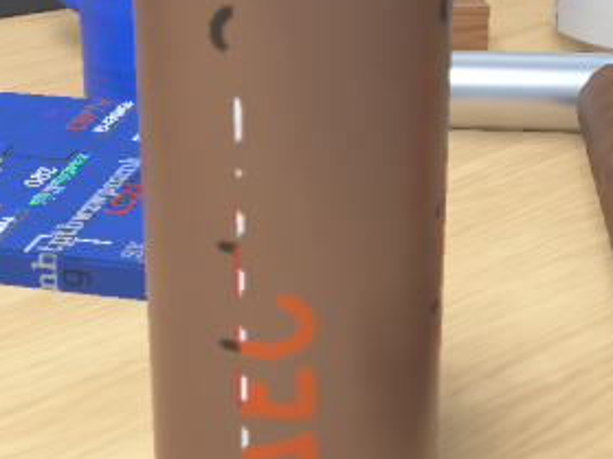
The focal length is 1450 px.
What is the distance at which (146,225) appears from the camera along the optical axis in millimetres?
249

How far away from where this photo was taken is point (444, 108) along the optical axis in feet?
0.784

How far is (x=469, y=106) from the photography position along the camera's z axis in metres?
0.478

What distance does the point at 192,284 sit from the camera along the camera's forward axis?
23.9 cm
